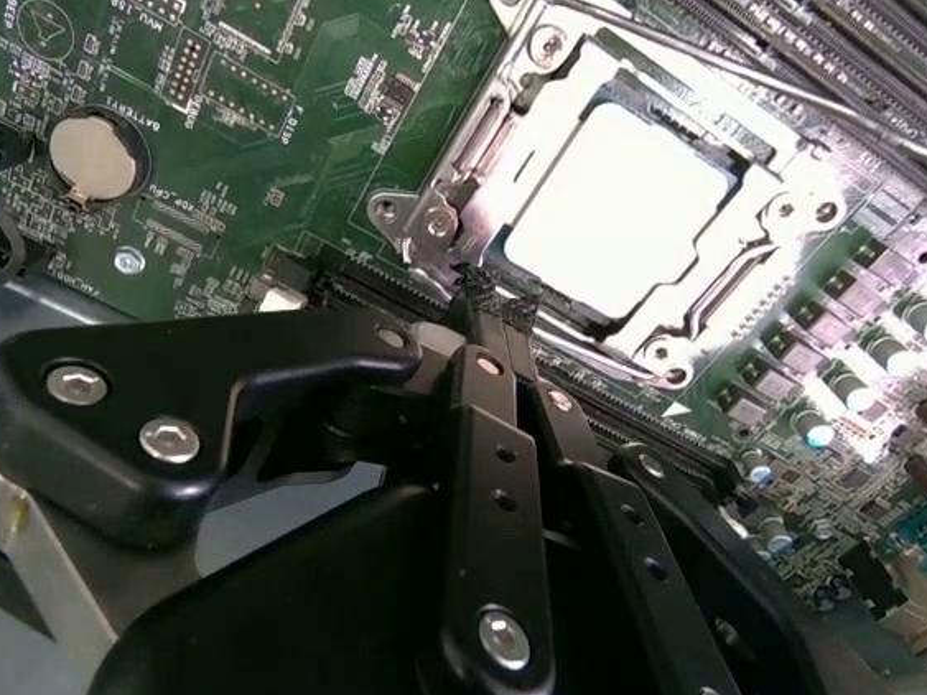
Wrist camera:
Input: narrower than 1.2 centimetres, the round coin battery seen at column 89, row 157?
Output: No.
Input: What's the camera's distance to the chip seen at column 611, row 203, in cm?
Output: 15.3 centimetres.
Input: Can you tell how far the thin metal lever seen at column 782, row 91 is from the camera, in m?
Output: 0.146 metres.
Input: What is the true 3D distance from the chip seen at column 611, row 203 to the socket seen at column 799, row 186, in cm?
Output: 4.6 centimetres.
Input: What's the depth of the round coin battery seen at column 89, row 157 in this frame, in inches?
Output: 6.0 inches.
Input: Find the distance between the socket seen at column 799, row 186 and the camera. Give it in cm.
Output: 15.5 centimetres.
